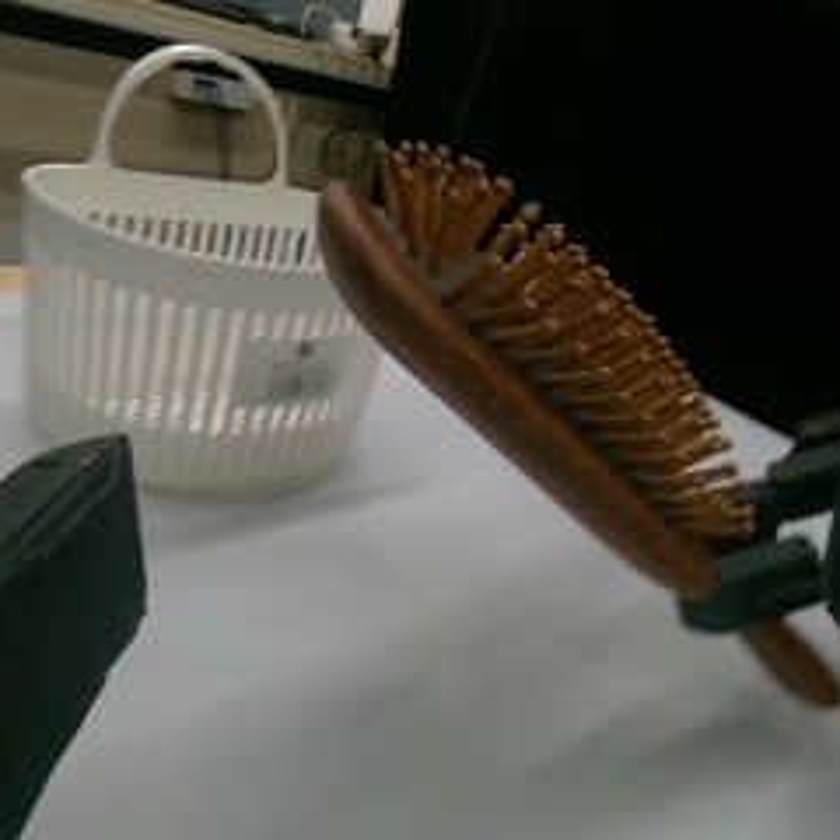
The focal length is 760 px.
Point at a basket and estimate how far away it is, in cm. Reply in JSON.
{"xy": [204, 355], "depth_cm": 27.0}
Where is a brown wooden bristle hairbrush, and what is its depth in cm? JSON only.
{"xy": [505, 320], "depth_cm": 16.0}
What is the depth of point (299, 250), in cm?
38.2
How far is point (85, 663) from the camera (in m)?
0.078
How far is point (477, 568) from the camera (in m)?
0.311
